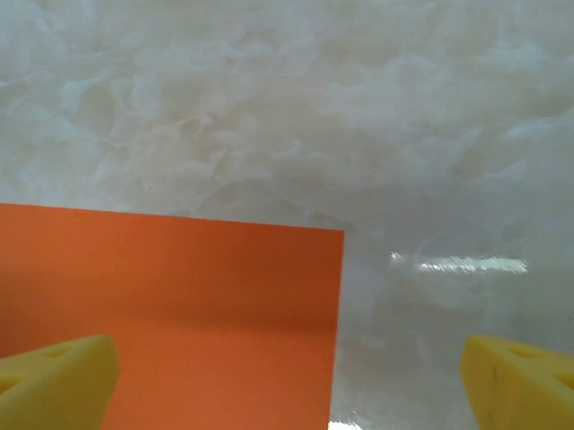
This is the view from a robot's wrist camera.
Along the tool's pointing axis, how far past the tip is the sheet at (224, 305)? Approx. 46 millimeters
Quick one: lateral offset from the jaws to the sheet at (224, 305)? Left by 26 millimeters
